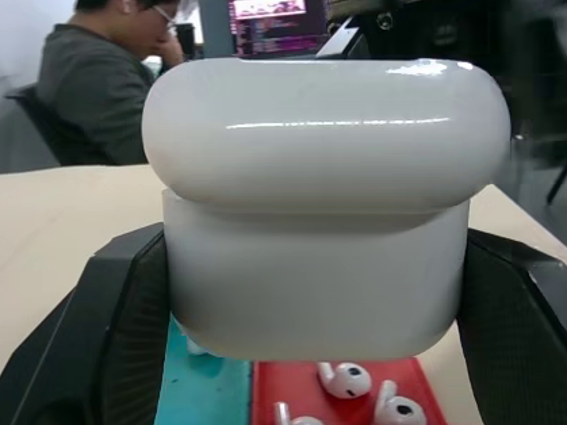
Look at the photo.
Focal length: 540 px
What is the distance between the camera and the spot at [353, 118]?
The depth is 7.6 cm.
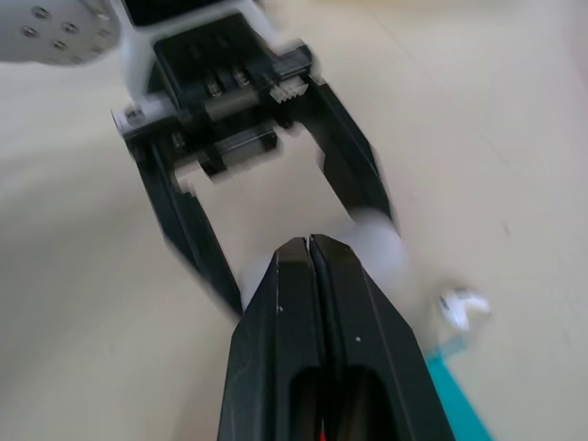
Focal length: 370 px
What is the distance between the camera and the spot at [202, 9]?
The depth is 13.5 cm.
